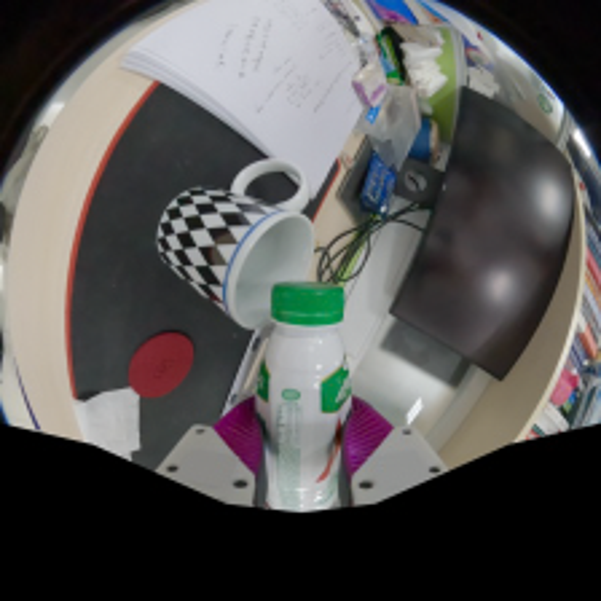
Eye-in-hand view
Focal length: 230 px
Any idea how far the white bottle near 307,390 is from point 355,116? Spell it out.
thirty-five centimetres
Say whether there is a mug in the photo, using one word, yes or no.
Yes
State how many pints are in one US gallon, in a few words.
Eight pints
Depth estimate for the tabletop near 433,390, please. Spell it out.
forty-six centimetres
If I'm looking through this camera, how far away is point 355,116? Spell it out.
twenty-six centimetres
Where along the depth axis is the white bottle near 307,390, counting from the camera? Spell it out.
ten centimetres
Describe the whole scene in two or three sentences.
A gripper holds a white bottle with a green cap over a cluttered desk. A checkered mug and a dark red round piece rest on a black mat, with papers covered in handwriting nearby. Black cables, a dark monitor-like panel and assorted small items fill the right side.
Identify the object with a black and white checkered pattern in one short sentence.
It is a mug with a handle.
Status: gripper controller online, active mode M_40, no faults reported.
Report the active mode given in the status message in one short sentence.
The active mode is M_40.
